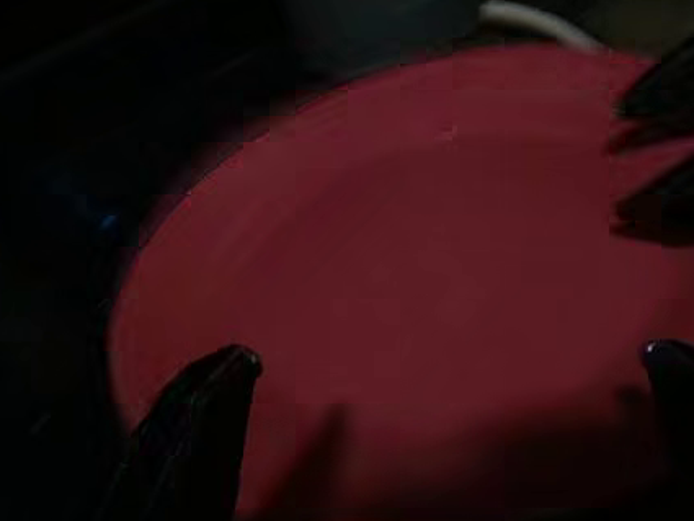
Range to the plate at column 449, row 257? About 21 cm
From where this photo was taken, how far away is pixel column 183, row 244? About 23 cm
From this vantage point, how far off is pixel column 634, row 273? About 18 cm
